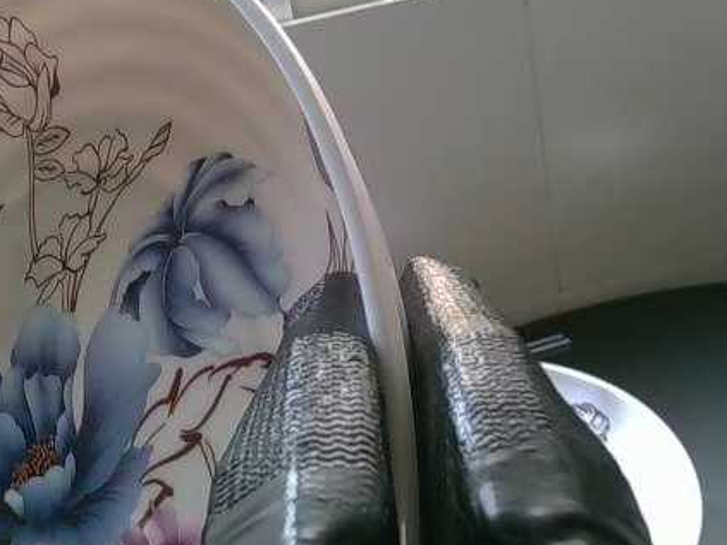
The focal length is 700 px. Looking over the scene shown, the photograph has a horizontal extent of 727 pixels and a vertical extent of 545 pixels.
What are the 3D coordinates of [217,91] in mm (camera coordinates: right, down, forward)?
(-28, -35, 133)

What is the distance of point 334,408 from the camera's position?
0.06 metres

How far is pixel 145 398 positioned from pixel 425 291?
8.1cm

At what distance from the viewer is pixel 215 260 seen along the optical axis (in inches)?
5.32

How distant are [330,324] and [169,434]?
76 millimetres

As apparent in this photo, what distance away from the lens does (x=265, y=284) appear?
12.9cm

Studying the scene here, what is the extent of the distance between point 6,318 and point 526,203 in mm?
405

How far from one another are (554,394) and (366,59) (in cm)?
41.5

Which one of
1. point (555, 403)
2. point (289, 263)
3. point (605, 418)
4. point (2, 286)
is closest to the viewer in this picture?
point (555, 403)

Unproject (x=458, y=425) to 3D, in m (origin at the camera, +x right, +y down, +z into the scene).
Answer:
(0.008, 0.014, 0.064)

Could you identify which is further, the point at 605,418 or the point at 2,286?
the point at 605,418

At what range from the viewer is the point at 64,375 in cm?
15.1

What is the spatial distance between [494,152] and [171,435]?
39.5cm

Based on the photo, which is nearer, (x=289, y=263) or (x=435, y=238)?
(x=289, y=263)

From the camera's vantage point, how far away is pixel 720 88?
515 mm

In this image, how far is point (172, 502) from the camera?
135mm

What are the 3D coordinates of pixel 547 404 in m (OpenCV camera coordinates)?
(0.017, 0.012, 0.065)

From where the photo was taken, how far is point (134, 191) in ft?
0.49

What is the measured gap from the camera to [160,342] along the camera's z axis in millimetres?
140

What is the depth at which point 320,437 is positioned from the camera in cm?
6.2

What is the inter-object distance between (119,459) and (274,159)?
0.228 ft

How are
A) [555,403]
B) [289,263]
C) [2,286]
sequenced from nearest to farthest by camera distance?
[555,403], [289,263], [2,286]

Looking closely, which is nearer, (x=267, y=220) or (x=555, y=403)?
(x=555, y=403)
